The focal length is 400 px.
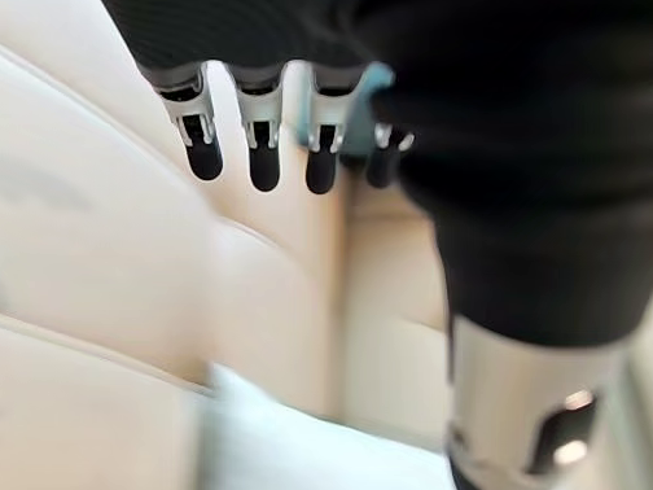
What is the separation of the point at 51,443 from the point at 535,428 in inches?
10.90

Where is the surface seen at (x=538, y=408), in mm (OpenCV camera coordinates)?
(34, 26, 65)

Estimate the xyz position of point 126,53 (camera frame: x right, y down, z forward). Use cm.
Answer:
(-16.2, -15.4, 33.1)

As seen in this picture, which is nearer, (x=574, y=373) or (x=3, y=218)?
(x=574, y=373)

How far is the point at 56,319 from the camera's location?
0.26 meters

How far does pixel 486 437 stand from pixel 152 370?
0.29m

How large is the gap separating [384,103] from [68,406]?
28.2 cm

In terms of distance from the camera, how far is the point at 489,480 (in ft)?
0.25

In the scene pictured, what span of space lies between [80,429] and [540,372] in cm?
28.6

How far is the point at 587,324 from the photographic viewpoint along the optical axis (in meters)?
0.06

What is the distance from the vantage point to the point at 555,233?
0.05 m

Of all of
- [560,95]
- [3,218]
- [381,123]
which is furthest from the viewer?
[3,218]

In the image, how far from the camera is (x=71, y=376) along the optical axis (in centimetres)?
25.7

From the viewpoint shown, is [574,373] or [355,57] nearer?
[574,373]

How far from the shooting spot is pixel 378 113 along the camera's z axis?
0.06 metres

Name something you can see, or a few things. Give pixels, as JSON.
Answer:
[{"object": "white cushion", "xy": [319, 472]}]

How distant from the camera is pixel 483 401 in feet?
0.23

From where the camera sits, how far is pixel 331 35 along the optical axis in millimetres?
68
